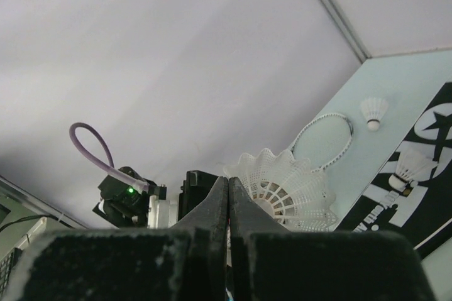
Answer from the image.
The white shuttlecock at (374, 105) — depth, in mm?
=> Looks like 647 mm.
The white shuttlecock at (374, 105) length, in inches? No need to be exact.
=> Probably 3 in.
